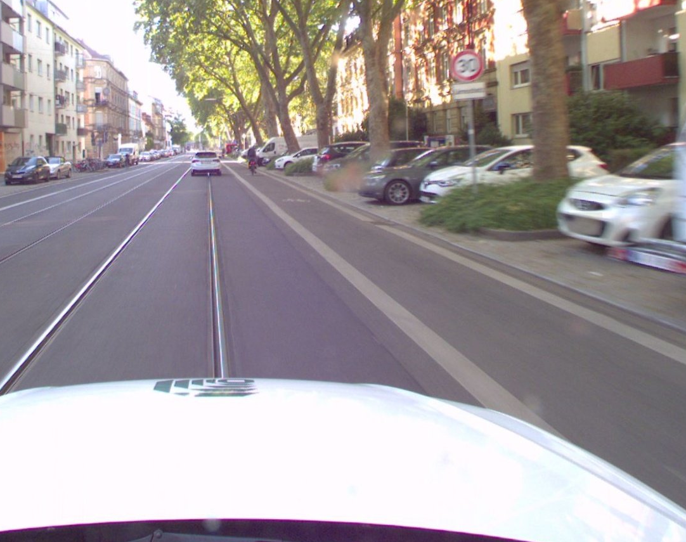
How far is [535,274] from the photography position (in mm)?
8378

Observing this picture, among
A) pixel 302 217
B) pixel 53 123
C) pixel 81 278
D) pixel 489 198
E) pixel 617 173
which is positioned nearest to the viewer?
pixel 81 278

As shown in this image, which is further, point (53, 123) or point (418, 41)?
point (53, 123)

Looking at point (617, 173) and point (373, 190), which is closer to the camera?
point (617, 173)

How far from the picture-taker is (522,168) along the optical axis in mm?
13113

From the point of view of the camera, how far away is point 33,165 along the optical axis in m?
29.2

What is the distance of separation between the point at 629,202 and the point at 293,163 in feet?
83.7

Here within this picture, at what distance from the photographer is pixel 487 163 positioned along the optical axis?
14.8 metres

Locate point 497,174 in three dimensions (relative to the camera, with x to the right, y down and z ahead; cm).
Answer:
(325, -221, 1472)

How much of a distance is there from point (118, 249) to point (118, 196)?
11.0 metres

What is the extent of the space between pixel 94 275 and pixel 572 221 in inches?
253

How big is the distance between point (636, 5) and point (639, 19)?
78.9 inches

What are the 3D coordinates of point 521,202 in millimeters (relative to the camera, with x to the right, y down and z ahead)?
(2857, -1227, 11396)

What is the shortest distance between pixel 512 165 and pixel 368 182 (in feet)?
12.3

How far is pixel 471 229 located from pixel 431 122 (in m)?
37.9

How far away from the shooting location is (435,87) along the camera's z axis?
1810 inches

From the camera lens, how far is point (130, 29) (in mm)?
49153

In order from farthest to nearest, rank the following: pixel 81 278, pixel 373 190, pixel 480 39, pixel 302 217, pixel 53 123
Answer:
pixel 53 123 → pixel 480 39 → pixel 373 190 → pixel 302 217 → pixel 81 278

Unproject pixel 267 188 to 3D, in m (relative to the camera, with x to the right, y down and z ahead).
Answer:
(-2.84, -2.91, 22.30)

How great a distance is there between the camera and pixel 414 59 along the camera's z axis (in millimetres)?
50308

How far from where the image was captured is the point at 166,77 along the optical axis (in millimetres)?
60033

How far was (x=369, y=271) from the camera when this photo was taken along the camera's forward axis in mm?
7946

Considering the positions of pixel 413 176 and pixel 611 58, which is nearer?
pixel 413 176
